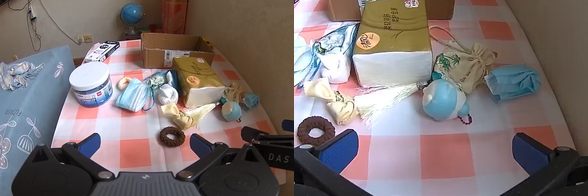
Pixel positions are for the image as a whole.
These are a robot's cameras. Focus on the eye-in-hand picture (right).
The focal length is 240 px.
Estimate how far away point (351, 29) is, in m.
0.339
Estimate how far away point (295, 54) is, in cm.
30.2
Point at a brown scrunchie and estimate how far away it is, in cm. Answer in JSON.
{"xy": [316, 129], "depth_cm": 26.3}
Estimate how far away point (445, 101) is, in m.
0.256
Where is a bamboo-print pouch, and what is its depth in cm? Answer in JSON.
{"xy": [464, 63], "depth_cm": 32.3}
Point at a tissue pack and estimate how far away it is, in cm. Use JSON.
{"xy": [393, 44], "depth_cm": 28.3}
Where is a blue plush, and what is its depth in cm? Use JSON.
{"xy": [444, 100], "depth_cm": 25.6}
